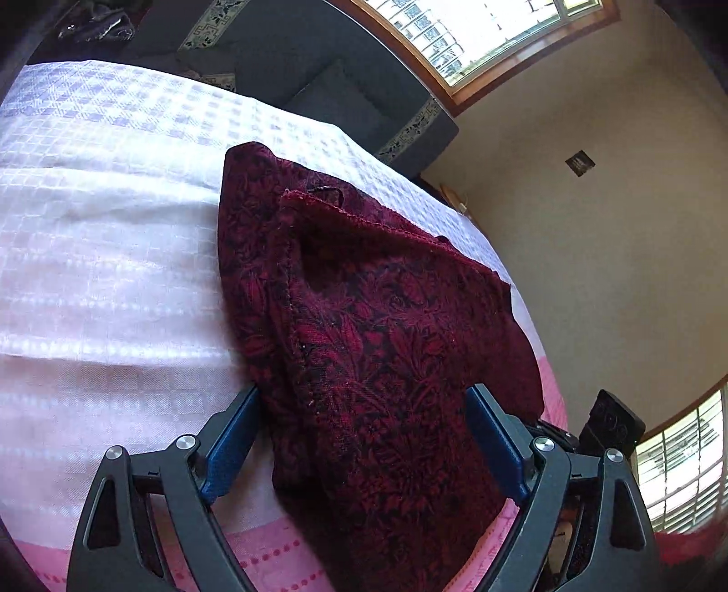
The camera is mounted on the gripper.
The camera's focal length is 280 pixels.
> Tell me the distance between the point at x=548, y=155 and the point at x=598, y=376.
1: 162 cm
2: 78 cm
1
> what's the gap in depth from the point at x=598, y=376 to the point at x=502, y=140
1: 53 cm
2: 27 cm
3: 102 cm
2
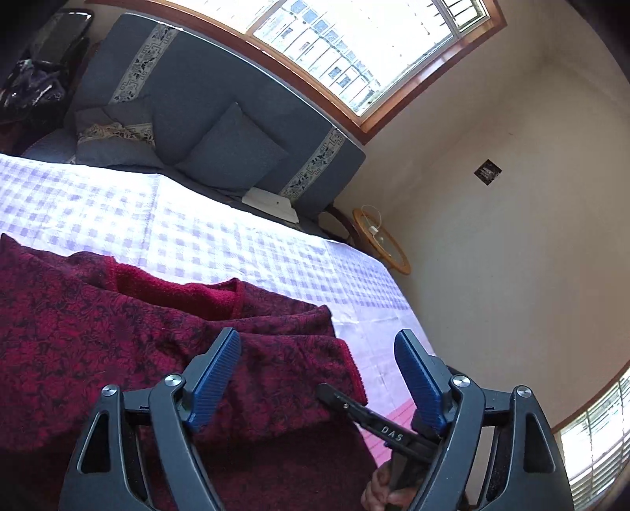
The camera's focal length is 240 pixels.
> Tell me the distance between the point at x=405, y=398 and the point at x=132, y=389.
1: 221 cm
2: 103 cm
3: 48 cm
3
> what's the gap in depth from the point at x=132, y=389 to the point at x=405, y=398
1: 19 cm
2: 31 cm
2
